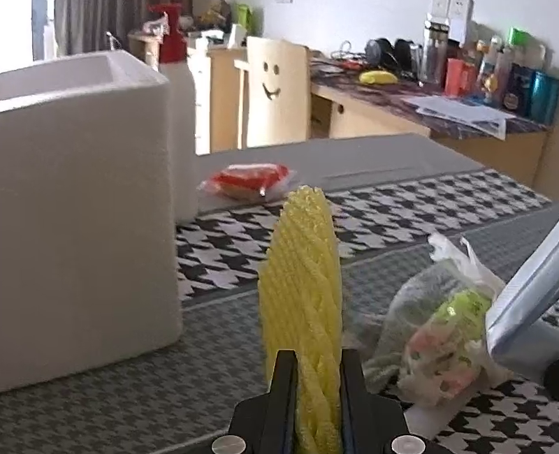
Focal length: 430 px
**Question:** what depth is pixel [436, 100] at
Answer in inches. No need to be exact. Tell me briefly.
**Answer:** Looking through the camera, pixel [436, 100] is about 41 inches away.

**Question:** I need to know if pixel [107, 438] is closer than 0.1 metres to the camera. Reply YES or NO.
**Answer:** NO

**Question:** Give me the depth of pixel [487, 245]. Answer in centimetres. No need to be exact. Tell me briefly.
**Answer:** In camera coordinates, pixel [487, 245] has a depth of 39 centimetres.

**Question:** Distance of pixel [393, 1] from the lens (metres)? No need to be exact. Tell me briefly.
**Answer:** The distance from the camera to pixel [393, 1] is 1.51 metres.

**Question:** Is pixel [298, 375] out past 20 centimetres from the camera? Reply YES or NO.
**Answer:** NO

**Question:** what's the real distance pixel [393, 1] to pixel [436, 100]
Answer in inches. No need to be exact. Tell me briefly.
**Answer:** Pixel [436, 100] lies at a distance from pixel [393, 1] of about 29 inches.

